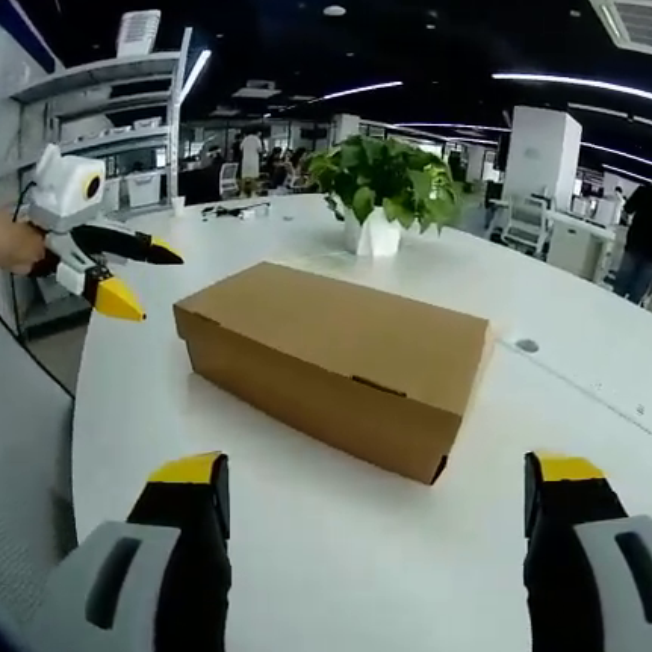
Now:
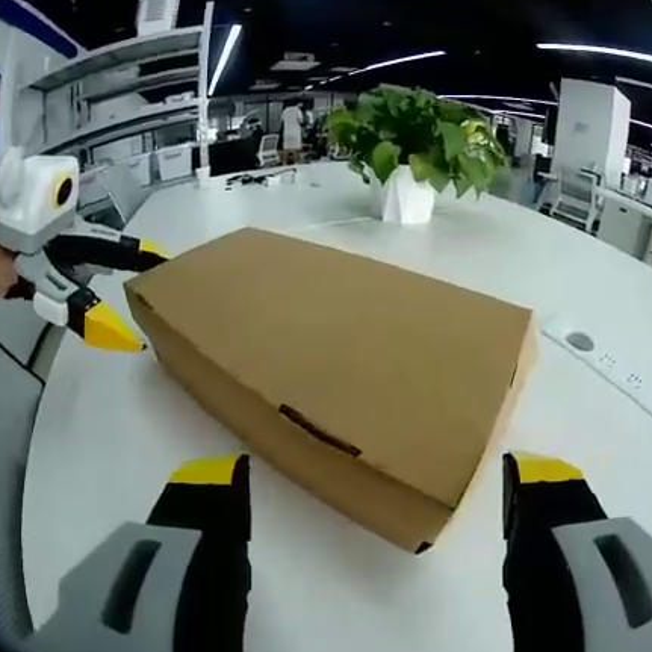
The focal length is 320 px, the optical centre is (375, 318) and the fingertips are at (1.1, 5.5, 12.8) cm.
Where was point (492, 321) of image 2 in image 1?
[457, 328]
